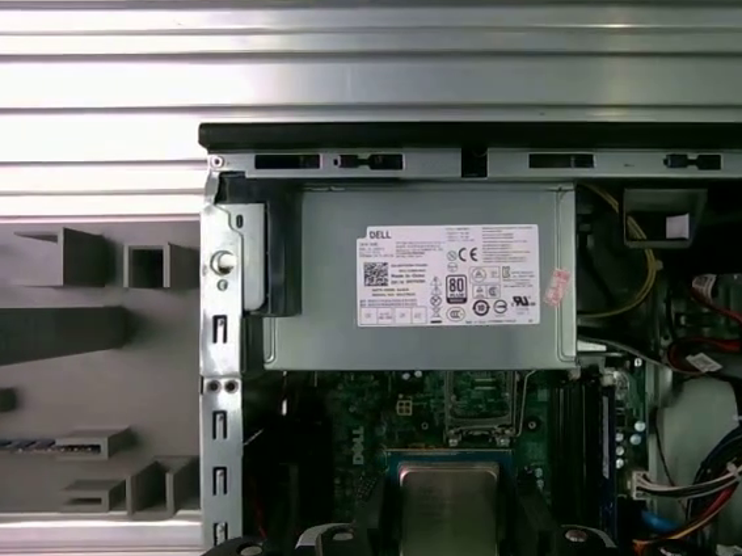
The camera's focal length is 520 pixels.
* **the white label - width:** 42mm.
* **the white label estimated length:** 78mm.
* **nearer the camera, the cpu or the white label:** The cpu.
